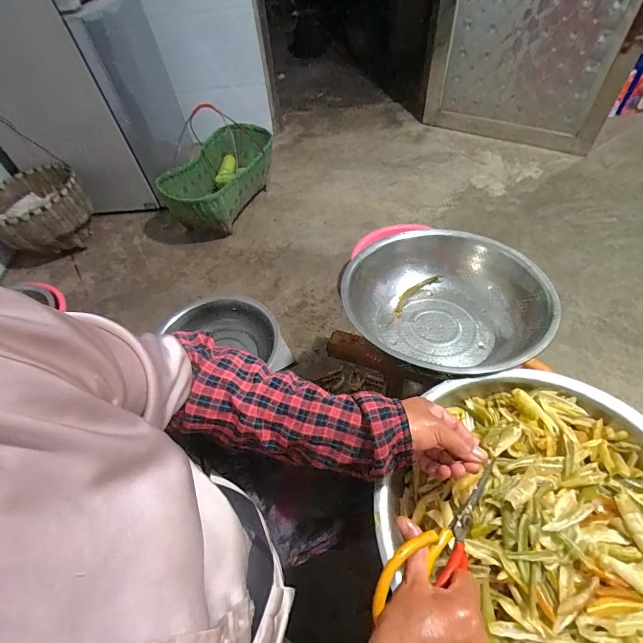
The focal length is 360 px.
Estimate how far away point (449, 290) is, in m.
0.586
